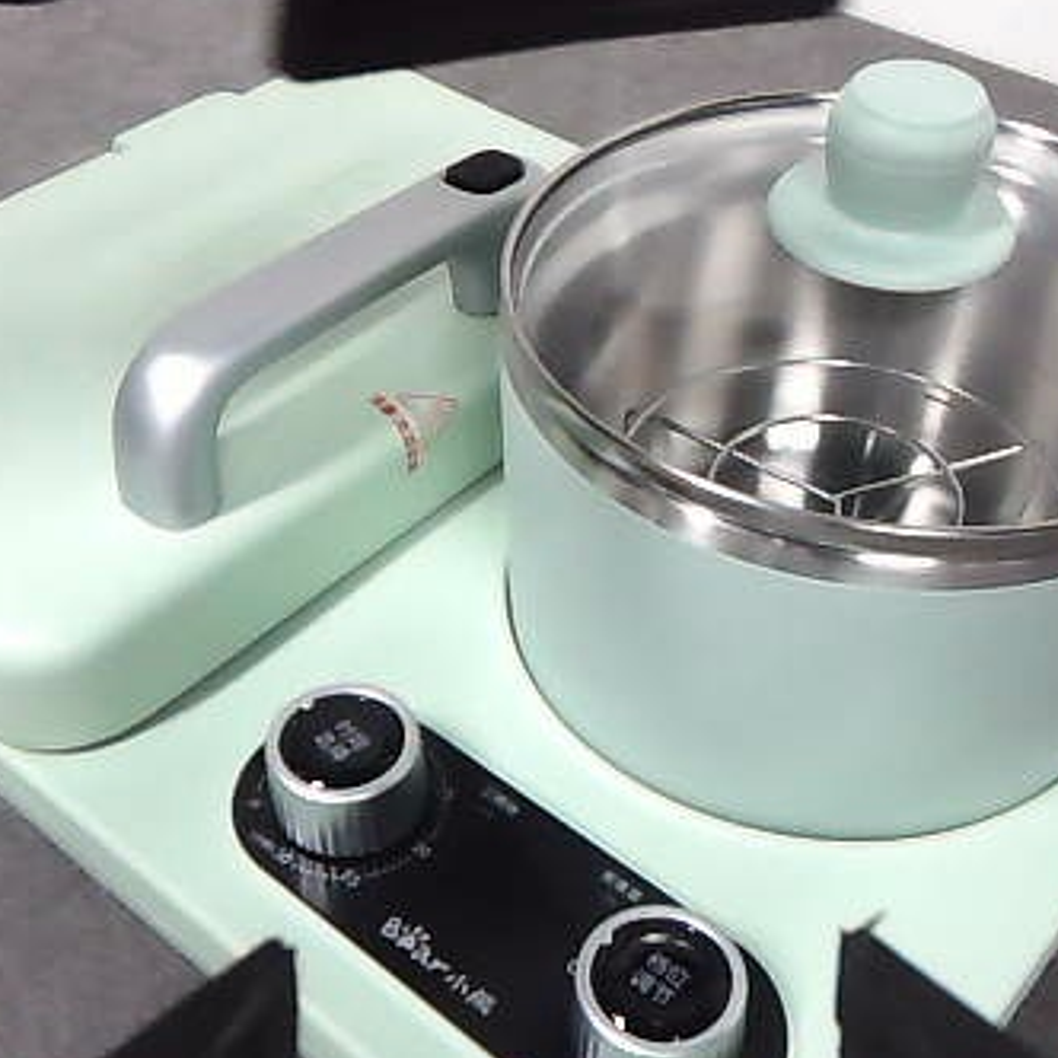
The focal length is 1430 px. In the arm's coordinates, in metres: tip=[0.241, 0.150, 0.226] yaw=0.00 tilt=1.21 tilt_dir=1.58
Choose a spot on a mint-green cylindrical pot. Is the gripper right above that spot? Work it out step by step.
Mint-green cylindrical pot: at (858, 645)
Going straight down, the gripper lands: below the picture
Gap right in the picture ≈ 0.053 m
Gap up in the picture ≈ 0.126 m
Picture right, in the arm's axes = (cos(yaw), sin(yaw)) = (cos(0.00), sin(0.00)) = (1.000, 0.000)
Picture up, in the arm's axes = (-sin(yaw), cos(yaw)) = (0.000, 1.000)
Move = gap right * picture right + gap up * picture up = 0.053 * (1.000, 0.000) + 0.126 * (0.000, 1.000) = (0.053, 0.126) m
Goal = tip + move = (0.241, 0.150) + (0.053, 0.126) = (0.294, 0.276) m
Distance to move = sqrt(0.053^2 + 0.126^2) = 0.137 m
Lined up (within 0.02 m)? 0.137 >= 0.02, so no
